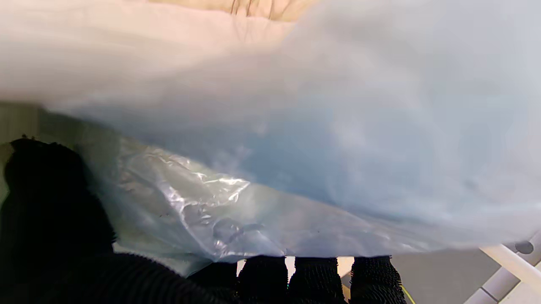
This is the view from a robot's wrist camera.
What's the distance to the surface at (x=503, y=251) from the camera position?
26.8 cm
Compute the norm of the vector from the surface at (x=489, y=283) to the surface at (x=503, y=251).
4.5 cm
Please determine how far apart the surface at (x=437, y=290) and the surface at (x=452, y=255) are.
4.8 cm
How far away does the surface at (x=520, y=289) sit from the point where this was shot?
24.4 cm
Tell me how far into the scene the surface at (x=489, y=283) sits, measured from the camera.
25.4 cm
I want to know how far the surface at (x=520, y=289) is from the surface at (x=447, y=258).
6.9 cm
